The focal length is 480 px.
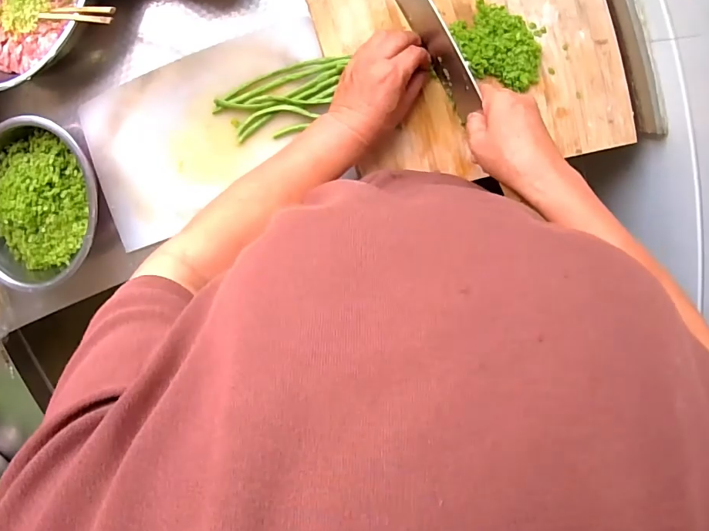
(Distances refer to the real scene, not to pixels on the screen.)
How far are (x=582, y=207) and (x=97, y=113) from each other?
0.521m

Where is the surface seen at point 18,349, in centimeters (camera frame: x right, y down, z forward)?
(-53.2, 11.7, 60.6)

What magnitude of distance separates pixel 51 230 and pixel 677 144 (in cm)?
75.4

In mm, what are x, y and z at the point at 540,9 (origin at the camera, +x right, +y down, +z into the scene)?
(210, -300, 459)

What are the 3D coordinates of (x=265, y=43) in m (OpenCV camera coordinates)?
(-0.097, -0.248, 0.480)

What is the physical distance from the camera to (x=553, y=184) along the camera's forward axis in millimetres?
348

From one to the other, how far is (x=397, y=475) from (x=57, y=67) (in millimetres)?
602

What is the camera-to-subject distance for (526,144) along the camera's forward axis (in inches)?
14.01

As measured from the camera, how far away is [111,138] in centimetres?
49.4

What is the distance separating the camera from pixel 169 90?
48.3 cm

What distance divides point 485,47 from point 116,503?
50.8cm

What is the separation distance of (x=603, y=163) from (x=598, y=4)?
9.85 inches

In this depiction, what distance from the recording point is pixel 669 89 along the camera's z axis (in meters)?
0.442

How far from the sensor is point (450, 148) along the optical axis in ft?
1.662

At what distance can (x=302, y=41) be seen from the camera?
48.1 cm

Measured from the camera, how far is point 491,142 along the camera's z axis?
36.9 centimetres

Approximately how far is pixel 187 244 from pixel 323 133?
170 mm

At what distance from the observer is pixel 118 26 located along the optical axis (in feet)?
1.532
